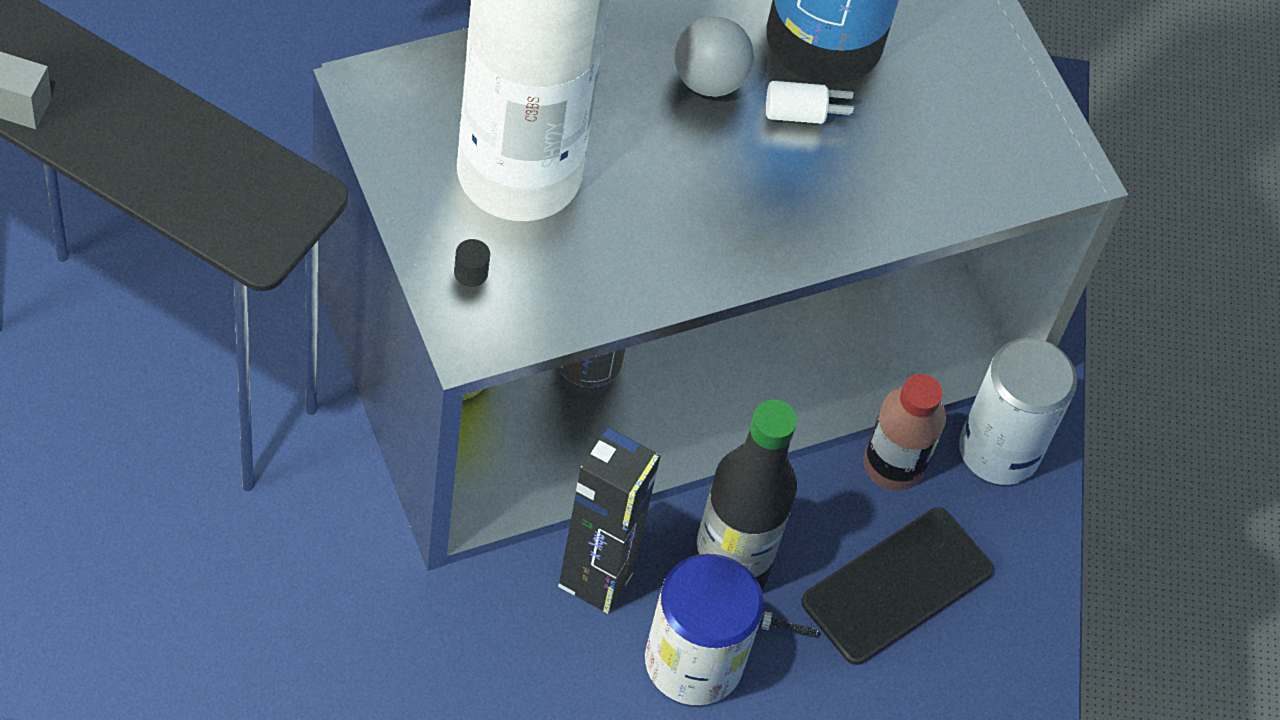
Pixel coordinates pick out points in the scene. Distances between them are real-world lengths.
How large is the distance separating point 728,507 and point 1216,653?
107.3cm

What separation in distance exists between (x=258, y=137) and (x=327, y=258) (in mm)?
249

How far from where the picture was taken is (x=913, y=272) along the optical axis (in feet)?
7.119

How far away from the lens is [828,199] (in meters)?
1.884

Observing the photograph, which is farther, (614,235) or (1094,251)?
(1094,251)

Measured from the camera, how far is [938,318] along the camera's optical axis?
2150 mm

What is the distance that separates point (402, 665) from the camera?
77.17 inches

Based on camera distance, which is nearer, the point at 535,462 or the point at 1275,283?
the point at 535,462

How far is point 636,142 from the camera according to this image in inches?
74.46

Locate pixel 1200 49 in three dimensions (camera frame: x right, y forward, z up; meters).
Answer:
(0.677, 3.220, 0.375)

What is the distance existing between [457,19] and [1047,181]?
0.596 meters

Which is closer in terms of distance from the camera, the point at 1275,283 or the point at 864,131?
the point at 864,131

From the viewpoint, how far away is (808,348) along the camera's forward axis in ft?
6.961

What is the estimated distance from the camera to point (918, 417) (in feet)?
6.571

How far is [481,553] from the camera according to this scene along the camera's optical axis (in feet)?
6.605

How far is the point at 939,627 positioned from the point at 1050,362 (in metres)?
0.218

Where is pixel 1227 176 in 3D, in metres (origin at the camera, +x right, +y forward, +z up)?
(0.689, 3.126, 0.215)

